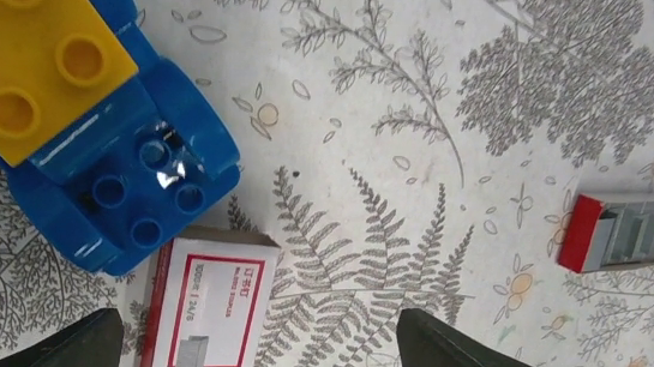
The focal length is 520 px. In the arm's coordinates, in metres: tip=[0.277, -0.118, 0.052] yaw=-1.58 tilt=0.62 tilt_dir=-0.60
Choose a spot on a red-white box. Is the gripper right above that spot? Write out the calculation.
Red-white box: pixel (216, 263)
Spot straight below the gripper: (234, 277)
Gap right in the picture ≈ -0.006 m
Gap up in the picture ≈ 0.006 m
Picture right, in the arm's axes = (cos(yaw), sin(yaw)) = (cos(-1.58), sin(-1.58)) = (-0.009, -1.000)
Picture up, in the arm's axes = (-sin(yaw), cos(yaw)) = (1.000, -0.009)
Move = gap right * picture right + gap up * picture up = -0.006 * (-0.009, -1.000) + 0.006 * (1.000, -0.009) = (0.006, 0.006) m
Target = tip + move = (0.277, -0.118) + (0.006, 0.006) = (0.283, -0.112) m
Distance to move = sqrt(0.006^2 + 0.006^2) = 0.008 m
Lined up (within 0.02 m)? 0.008 < 0.02, so yes
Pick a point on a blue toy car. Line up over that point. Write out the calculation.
Blue toy car: pixel (120, 179)
Spot straight below the gripper: (234, 277)
Gap right in the picture ≈ -0.033 m
Gap up in the picture ≈ 0.038 m
Picture right, in the arm's axes = (cos(yaw), sin(yaw)) = (cos(-1.58), sin(-1.58)) = (-0.009, -1.000)
Picture up, in the arm's axes = (-sin(yaw), cos(yaw)) = (1.000, -0.009)
Move = gap right * picture right + gap up * picture up = -0.033 * (-0.009, -1.000) + 0.038 * (1.000, -0.009) = (0.038, 0.033) m
Target = tip + move = (0.277, -0.118) + (0.038, 0.033) = (0.315, -0.085) m
Distance to move = sqrt(0.038^2 + 0.033^2) = 0.050 m
Lined up before moving (within 0.02 m)? 0.050 >= 0.02, so no
